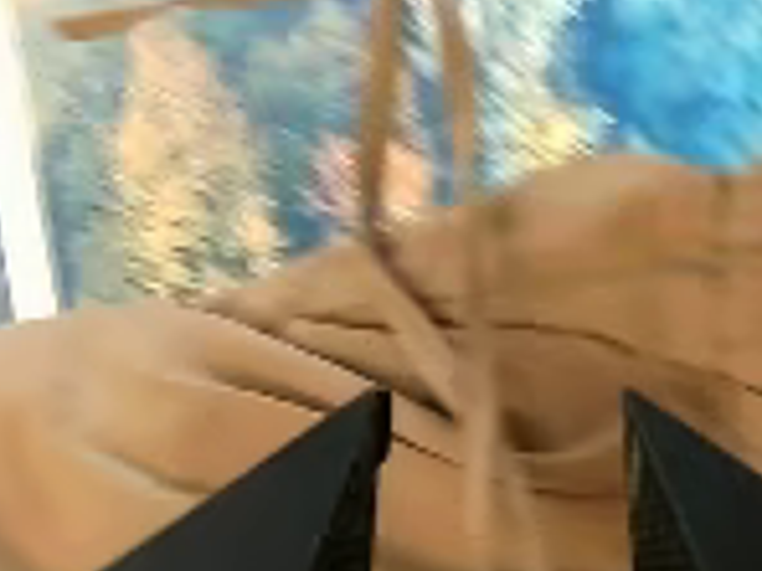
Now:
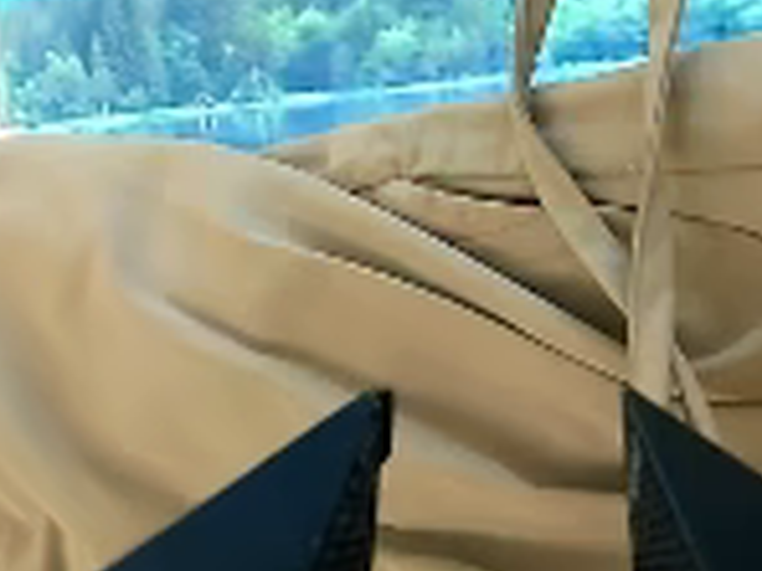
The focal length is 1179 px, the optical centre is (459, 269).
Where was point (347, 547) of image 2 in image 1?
on the gripper
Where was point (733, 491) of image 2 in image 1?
on the gripper
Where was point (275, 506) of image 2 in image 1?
on the gripper
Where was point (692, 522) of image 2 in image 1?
on the gripper
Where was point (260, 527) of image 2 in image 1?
on the gripper
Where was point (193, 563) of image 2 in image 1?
on the gripper
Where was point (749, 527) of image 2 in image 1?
on the gripper
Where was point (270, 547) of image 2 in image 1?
on the gripper
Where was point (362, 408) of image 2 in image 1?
on the gripper
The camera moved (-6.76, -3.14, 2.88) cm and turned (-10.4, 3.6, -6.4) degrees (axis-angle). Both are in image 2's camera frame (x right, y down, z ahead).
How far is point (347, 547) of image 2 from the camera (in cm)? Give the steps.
Match in image 1: it moves with the camera, so can't triangulate
Depth by eye ≈ 13.9 cm
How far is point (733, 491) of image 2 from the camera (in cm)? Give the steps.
Match in image 1: it moves with the camera, so can't triangulate
Depth by eye ≈ 13.0 cm
